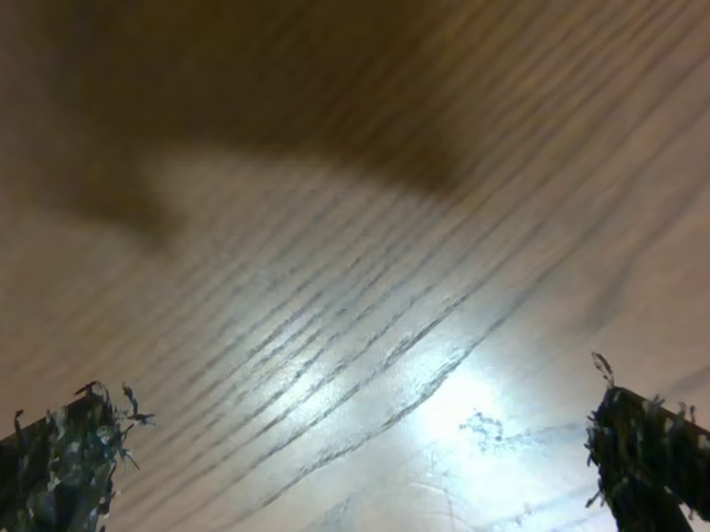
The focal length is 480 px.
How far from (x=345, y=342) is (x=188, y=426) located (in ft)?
0.19

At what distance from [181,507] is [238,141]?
12.4cm

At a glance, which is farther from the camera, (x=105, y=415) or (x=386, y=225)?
(x=386, y=225)

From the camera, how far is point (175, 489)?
15.9 cm

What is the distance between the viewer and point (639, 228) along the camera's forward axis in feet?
0.47

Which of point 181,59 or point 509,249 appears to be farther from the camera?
point 509,249

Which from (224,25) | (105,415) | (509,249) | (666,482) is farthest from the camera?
(509,249)

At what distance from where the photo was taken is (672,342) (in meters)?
0.16

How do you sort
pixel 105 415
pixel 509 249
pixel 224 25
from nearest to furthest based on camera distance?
1. pixel 105 415
2. pixel 224 25
3. pixel 509 249

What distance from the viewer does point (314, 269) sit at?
139 millimetres

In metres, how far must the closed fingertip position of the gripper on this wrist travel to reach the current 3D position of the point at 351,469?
0.07

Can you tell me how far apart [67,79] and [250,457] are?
0.404ft

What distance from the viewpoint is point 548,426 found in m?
0.16

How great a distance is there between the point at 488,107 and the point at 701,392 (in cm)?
12.2

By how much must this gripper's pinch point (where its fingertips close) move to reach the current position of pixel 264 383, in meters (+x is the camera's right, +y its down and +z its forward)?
(-0.026, 0.002, 0.054)

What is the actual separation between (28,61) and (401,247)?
0.11m

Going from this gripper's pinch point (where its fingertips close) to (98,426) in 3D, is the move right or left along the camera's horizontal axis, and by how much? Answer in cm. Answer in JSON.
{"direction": "left", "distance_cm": 4.6}

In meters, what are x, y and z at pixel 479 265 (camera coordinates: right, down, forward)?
(0.037, 0.000, 0.143)

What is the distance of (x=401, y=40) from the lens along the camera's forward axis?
0.402ft

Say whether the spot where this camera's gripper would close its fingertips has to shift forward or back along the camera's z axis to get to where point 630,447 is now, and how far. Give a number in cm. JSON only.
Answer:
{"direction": "back", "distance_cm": 1.7}

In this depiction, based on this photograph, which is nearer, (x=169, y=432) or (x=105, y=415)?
(x=105, y=415)

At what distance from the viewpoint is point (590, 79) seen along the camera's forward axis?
12.9 centimetres

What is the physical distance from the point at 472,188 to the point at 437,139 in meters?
0.02

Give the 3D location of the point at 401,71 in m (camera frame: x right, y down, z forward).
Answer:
(0.012, -0.051, 0.125)

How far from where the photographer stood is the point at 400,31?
122 millimetres

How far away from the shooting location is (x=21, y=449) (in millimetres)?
73

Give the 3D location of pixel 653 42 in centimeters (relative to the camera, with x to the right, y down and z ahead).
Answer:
(7.9, -5.9, 12.7)
